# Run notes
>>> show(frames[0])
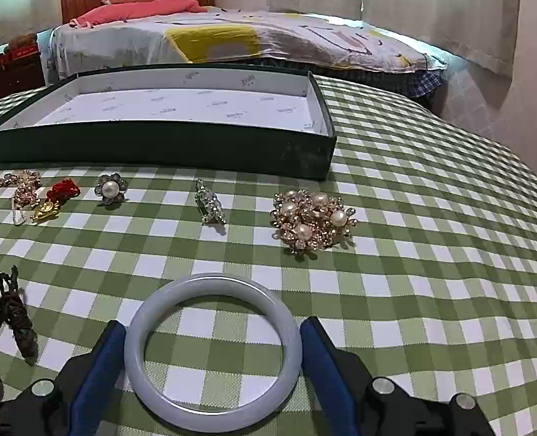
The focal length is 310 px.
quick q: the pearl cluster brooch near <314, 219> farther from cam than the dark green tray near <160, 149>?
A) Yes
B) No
B
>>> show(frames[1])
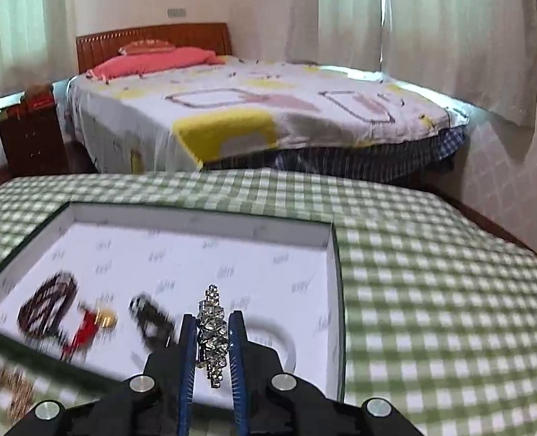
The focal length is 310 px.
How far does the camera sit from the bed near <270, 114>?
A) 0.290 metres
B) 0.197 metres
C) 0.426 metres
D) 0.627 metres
D
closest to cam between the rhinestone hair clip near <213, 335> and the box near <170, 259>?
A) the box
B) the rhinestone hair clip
B
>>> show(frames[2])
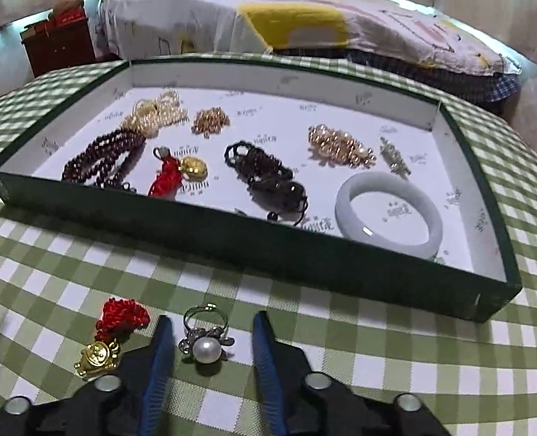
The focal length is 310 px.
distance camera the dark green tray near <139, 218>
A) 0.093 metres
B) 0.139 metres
B
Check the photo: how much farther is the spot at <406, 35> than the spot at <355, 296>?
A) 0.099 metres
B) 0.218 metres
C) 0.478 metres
C
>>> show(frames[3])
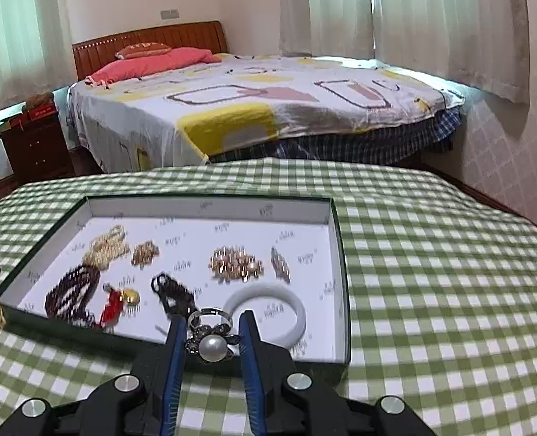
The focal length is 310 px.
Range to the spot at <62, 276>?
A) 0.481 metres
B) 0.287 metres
B
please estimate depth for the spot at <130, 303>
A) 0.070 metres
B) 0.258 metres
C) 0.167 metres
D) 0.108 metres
B
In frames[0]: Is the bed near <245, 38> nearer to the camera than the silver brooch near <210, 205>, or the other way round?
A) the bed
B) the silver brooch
B
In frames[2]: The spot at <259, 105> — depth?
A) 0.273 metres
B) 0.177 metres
A
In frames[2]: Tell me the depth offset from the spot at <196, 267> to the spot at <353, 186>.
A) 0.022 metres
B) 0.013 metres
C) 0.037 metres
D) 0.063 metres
C
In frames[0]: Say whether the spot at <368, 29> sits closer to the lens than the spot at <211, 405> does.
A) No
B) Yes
A
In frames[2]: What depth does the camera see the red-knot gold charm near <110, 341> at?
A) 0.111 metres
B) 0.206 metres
A
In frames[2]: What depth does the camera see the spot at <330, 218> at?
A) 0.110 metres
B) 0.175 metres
B
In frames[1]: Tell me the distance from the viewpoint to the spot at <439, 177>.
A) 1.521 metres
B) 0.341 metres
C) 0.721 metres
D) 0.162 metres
A
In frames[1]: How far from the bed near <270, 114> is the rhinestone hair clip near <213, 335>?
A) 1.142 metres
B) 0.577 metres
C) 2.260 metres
B
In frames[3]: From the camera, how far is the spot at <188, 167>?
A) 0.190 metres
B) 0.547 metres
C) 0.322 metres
B
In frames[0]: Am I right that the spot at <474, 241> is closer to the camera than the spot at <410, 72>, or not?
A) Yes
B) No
A
